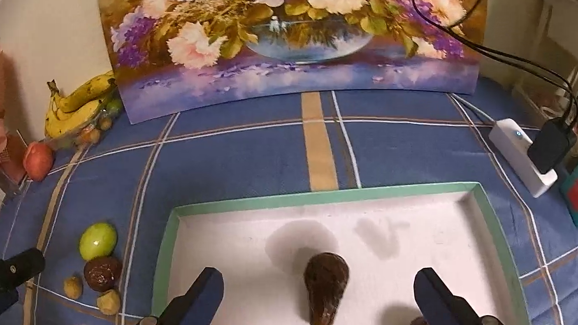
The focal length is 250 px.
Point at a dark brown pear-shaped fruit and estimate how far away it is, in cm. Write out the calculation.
Location: (326, 293)
Edge pixels: (304, 284), (342, 297)
Span in pixels = sqrt((342 - 304)^2 + (297 - 284)^2) = 40 px
True span: about 2.8 cm
Depth = focal length * true span / span in pixels = 250 * 2.8 / 40 = 17.5 cm
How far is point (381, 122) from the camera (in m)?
0.297
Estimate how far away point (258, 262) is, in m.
0.202
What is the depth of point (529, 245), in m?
0.199
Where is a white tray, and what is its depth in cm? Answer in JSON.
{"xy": [496, 230], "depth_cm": 18.6}
